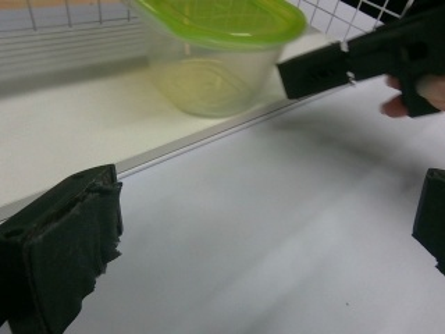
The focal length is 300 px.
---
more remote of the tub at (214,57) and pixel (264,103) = pixel (264,103)
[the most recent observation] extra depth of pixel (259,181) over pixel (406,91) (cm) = 3
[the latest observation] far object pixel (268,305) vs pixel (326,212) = pixel (326,212)
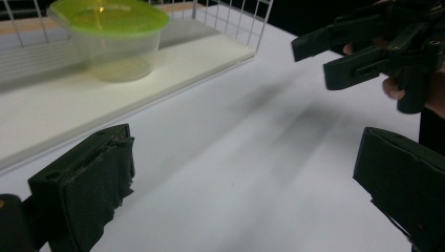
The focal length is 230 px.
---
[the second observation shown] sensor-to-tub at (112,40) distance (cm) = 21
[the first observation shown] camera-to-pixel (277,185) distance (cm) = 19
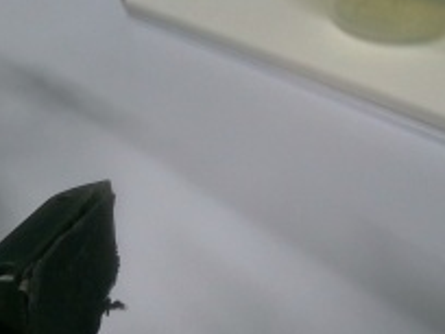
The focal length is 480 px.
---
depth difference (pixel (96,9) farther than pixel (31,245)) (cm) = 29
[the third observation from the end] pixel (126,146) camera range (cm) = 18
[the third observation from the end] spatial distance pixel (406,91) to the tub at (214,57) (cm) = 11
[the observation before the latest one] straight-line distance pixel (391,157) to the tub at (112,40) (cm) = 23
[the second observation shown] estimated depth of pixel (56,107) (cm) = 21
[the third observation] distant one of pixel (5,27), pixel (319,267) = pixel (5,27)
